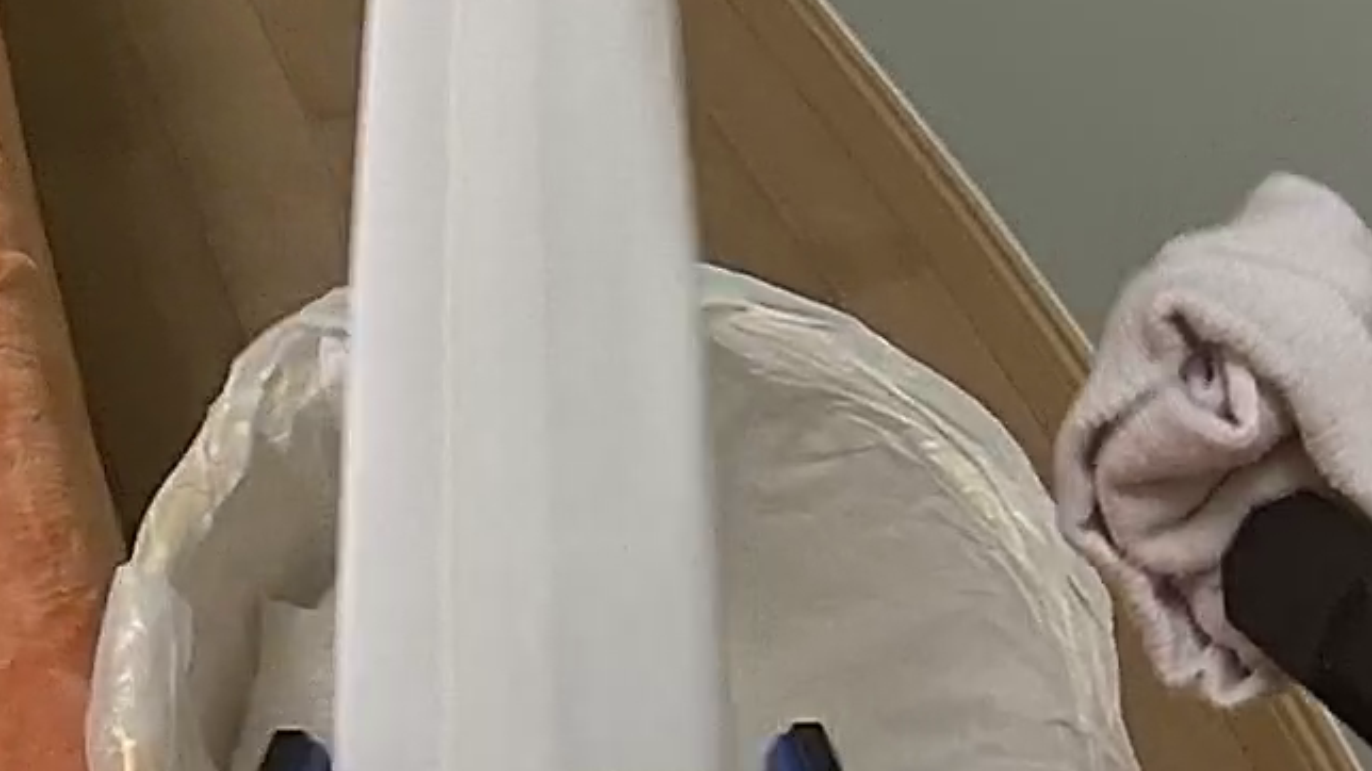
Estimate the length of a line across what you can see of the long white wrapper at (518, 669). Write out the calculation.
Physical size ≈ 3.7 cm
Edges: (338, 673), (721, 666)
Size in pixels = √((721 − 338)² + (673 − 666)²) = 383 px
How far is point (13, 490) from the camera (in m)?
0.331
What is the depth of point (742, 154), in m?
1.157
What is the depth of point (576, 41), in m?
0.152
